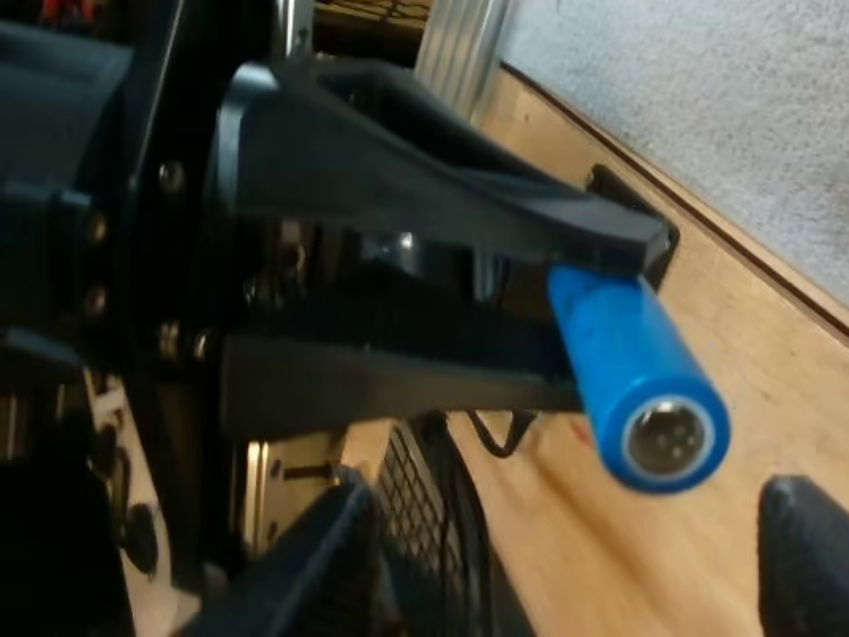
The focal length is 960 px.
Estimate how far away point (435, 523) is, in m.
0.648
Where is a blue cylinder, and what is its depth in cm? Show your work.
Pixel: (655, 408)
Endpoints: (581, 391), (691, 355)
Span in pixels = sqrt((691 - 581)^2 + (391 - 355)^2) = 116 px
Real span: about 1.7 cm
Depth = focal length * real span / span in pixels = 960 * 1.7 / 116 = 14.1 cm
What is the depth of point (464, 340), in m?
0.182
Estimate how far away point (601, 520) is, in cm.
51.0
